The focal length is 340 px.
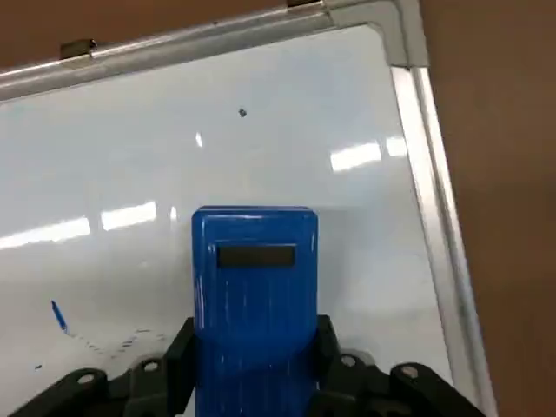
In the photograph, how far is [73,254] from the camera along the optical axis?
177 millimetres

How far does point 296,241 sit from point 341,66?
96mm

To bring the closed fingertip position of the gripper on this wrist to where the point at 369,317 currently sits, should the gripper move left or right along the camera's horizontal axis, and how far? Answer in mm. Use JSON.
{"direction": "right", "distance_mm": 54}

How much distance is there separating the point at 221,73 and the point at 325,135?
62 millimetres

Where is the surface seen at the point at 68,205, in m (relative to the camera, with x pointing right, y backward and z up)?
(-0.112, -0.177, 0.002)

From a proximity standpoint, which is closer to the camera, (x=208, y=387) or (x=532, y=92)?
(x=208, y=387)

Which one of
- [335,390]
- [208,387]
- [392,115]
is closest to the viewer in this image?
[335,390]

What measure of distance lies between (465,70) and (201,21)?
0.469 feet

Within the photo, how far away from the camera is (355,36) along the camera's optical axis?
16.7cm

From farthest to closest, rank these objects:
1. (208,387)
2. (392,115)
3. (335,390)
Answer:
1. (392,115)
2. (208,387)
3. (335,390)

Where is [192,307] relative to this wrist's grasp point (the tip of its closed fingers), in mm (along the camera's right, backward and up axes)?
(-36, -17, 5)

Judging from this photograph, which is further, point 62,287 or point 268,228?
point 62,287

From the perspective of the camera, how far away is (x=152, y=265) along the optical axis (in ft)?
0.572

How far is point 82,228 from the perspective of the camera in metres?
0.177

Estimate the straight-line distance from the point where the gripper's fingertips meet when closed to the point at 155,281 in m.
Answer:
0.061

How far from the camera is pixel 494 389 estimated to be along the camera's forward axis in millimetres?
172

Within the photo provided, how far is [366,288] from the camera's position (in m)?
0.167

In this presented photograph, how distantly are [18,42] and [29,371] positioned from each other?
0.181 meters

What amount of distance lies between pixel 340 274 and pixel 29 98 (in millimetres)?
189

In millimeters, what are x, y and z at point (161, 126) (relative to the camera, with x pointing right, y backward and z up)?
(-61, -174, 44)

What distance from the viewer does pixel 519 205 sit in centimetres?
17.2

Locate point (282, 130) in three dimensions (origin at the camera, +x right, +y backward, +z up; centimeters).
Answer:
(0.2, -17.0, 4.0)

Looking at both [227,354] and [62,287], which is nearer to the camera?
[227,354]

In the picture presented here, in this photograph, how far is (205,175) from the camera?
0.567 feet

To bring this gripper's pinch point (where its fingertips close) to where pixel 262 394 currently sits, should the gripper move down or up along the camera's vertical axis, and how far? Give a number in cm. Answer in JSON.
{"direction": "down", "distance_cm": 1.8}

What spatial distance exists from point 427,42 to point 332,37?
0.052m

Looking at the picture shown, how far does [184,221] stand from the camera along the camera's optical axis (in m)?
0.173
